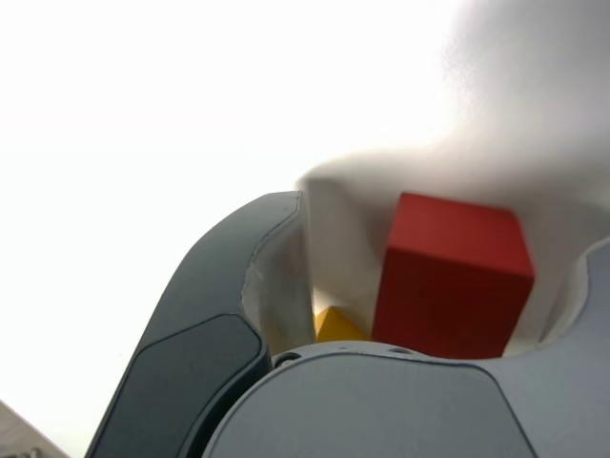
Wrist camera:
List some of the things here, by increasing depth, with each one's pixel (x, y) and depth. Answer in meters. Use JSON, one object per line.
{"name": "red cube", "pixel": [457, 279], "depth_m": 0.106}
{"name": "yellow block", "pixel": [331, 324], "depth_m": 0.176}

